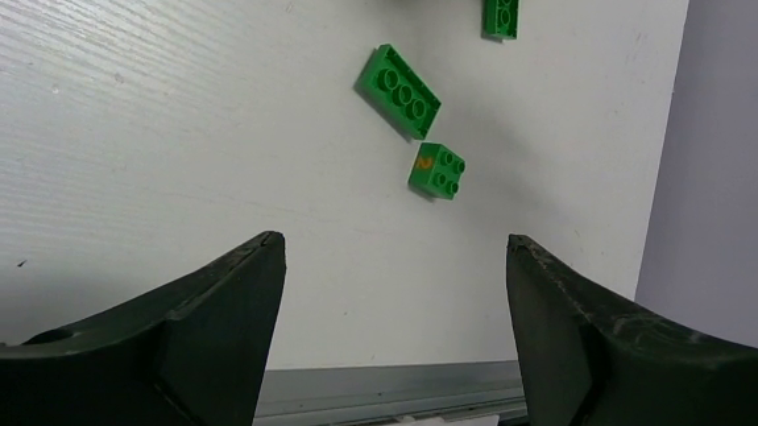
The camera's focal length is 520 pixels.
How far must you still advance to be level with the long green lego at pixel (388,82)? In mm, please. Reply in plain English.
In the pointing direction, the distance still to close between the jaws and the long green lego at pixel (388,82) is 185 mm.
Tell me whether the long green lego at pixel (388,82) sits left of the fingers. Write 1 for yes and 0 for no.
1
